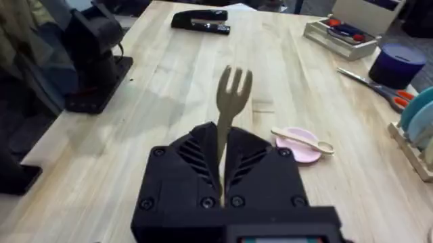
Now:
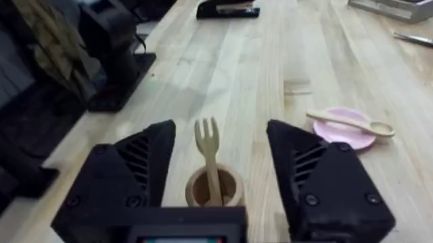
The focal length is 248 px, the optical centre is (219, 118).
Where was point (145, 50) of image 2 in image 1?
[123, 54]
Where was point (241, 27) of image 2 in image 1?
[213, 42]
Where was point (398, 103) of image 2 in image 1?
[337, 127]
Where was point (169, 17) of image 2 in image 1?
[143, 21]
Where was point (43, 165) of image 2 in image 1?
[22, 162]
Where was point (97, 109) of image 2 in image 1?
[76, 109]
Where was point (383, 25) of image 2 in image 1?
[329, 59]
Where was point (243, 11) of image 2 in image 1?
[216, 28]
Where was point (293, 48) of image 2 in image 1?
[259, 69]
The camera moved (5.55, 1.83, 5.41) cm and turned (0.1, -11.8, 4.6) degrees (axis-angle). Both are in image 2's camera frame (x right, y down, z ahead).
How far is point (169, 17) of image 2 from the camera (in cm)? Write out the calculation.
Same point in image 1: (143, 21)
Lens distortion: small
With the camera's turn undone = (143, 21) rotated by (-0.1, 11.8, -4.6) degrees = (189, 30)
Parallax in x = 189 - 169 = 20 px
Pixels from centre = 189 - 219 = -30 px
Depth = (focal length * move right - pixels from centre * move ahead) / parallax = (248 * 5.55 - (-30) * 5.41) / 20 = (1376.4 - (-162.3)) / 20 = 1538.7 / 20 = 76.9 cm
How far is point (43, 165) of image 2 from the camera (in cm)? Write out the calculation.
Same point in image 1: (22, 162)
Lens distortion: small
With the camera's turn undone = (22, 162) rotated by (-0.1, 11.8, -4.6) degrees = (98, 169)
Parallax in x = 98 - 43 = 55 px
Pixels from centre = 98 - 219 = -121 px
Depth = (focal length * move right - pixels from centre * move ahead) / parallax = (248 * 5.55 - (-121) * 5.41) / 55 = (1376.4 - (-654.61)) / 55 = 2031.01 / 55 = 36.9 cm
